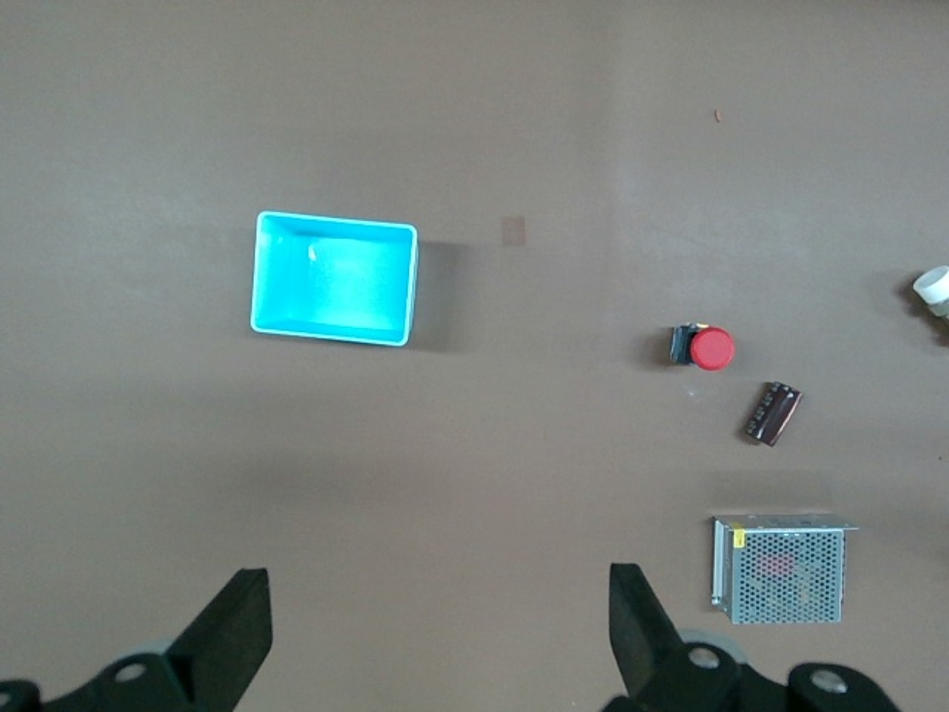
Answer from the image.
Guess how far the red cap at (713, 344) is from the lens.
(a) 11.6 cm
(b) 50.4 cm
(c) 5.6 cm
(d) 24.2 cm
(b) 50.4 cm
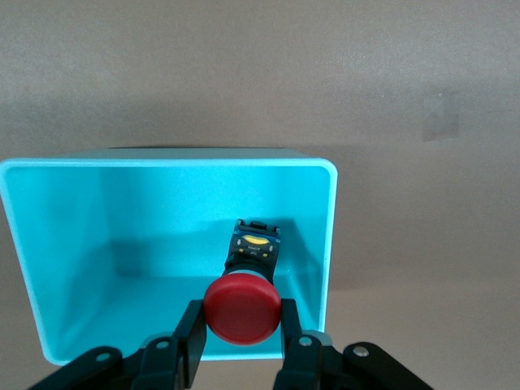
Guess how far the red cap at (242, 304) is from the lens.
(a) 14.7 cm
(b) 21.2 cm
(a) 14.7 cm
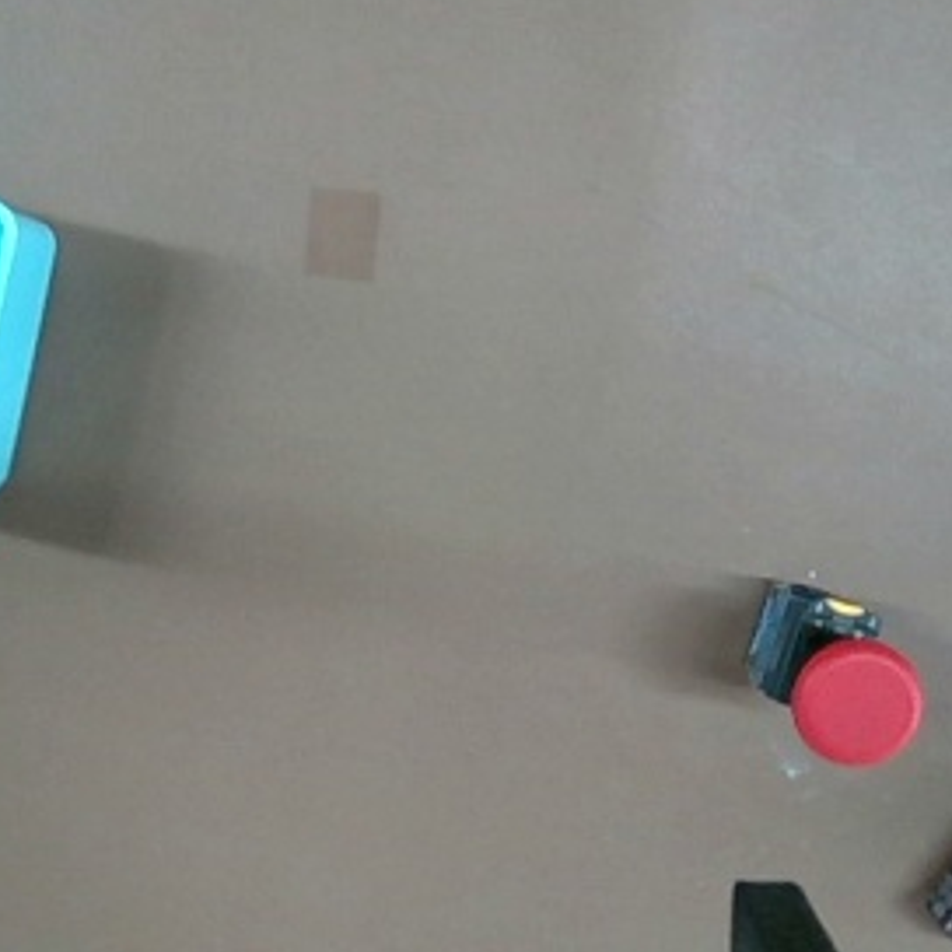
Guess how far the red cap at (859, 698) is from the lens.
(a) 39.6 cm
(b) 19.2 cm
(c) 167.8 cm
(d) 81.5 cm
(a) 39.6 cm
